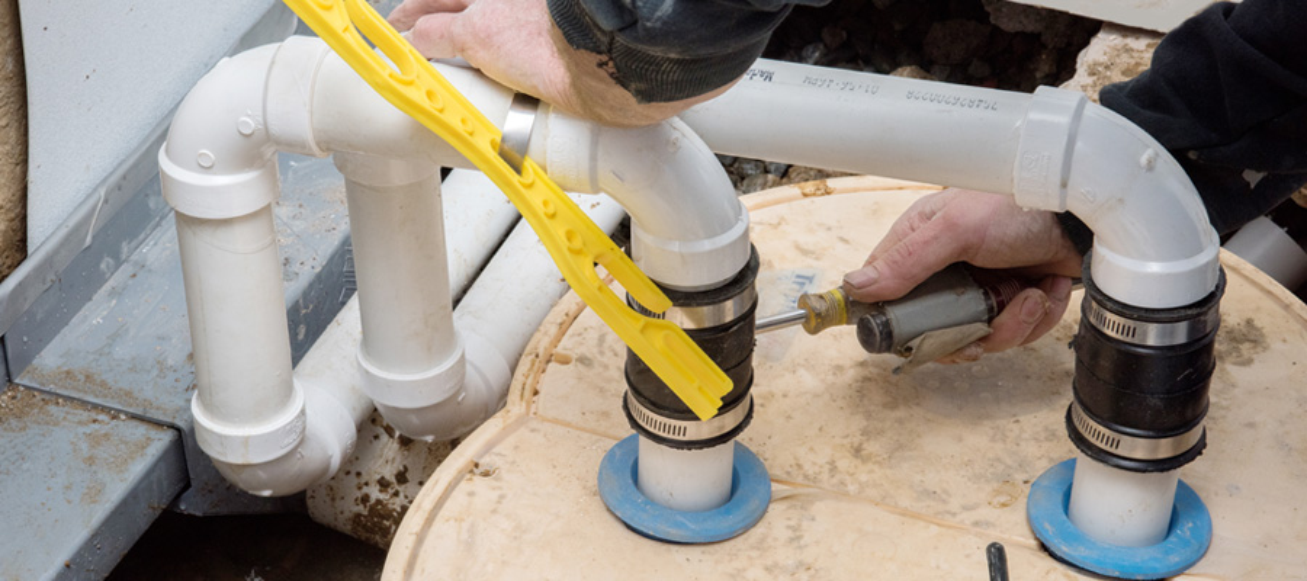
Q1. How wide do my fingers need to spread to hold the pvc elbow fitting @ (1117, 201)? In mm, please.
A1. 61 mm

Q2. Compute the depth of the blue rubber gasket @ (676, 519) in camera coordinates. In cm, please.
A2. 131.6 cm

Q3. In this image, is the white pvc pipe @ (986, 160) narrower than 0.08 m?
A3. Yes

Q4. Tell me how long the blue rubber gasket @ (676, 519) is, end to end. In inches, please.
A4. 4.3 in

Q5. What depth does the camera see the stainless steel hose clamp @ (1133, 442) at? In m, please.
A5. 1.219 m

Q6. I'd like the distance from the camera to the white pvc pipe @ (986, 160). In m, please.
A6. 1.148 m

